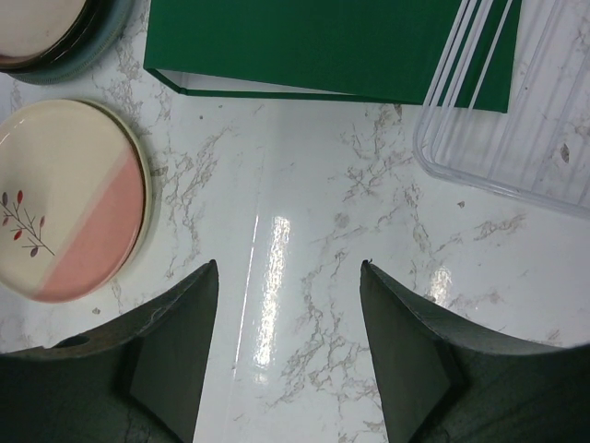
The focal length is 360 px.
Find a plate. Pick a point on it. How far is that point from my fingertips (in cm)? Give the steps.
Where the fingertips would meet: pixel (288, 272), depth ≈ 14.9 cm
Plate: pixel (72, 188), depth ≈ 38.7 cm
Forward = object depth − fingertip depth = 38.7 − 14.9 = 23.8 cm
Right of the fingertips ≈ -23.7 cm
Down from the fingertips ≈ -5.7 cm
Total distance = √(forward² + right² + down²) = √(23.8² + (-23.7)² + (-5.7)²) = 34.1 cm
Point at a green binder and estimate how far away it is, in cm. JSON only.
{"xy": [312, 50], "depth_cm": 27.5}
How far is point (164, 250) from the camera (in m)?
0.36
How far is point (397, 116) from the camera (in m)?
0.30
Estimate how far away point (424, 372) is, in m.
0.08
